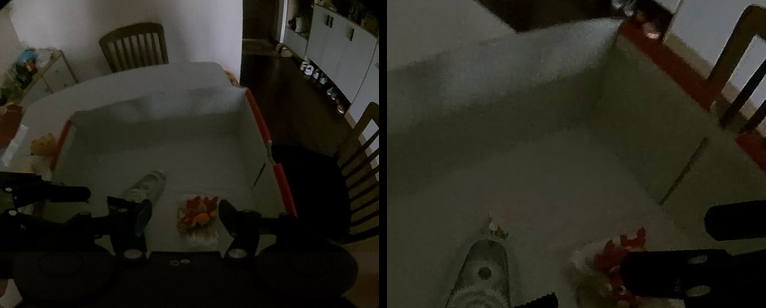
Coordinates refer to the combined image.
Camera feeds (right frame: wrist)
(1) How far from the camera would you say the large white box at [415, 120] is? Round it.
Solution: Roughly 23 centimetres
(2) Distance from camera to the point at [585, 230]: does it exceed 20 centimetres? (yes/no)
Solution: Yes
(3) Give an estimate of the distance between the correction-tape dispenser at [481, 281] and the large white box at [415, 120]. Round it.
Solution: Roughly 10 centimetres
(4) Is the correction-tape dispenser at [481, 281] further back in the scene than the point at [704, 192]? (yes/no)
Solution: No
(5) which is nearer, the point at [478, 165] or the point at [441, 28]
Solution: The point at [478, 165]
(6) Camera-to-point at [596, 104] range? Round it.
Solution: Roughly 35 centimetres
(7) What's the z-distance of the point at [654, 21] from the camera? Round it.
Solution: Roughly 208 centimetres
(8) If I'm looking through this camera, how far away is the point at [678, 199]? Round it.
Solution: Roughly 31 centimetres
